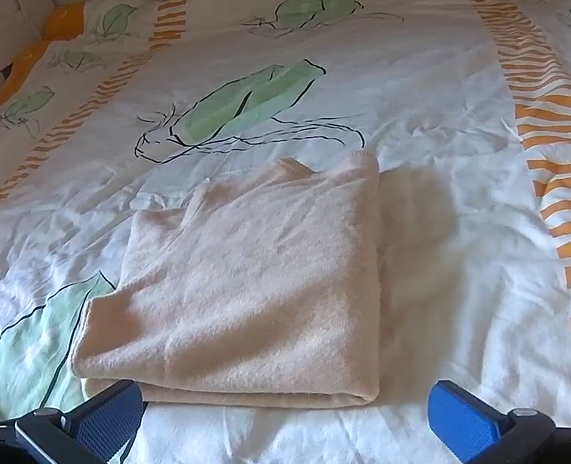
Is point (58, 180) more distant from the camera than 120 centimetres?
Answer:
No.
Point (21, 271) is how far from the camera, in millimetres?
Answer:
It's about 425 millimetres away.
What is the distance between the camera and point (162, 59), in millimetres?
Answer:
I'd say 951 millimetres.
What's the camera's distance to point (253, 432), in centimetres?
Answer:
21.9 centimetres.
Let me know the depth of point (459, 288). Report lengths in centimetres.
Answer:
Roughly 26.0 centimetres from the viewpoint.
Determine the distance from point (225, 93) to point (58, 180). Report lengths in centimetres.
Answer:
~29.4 centimetres
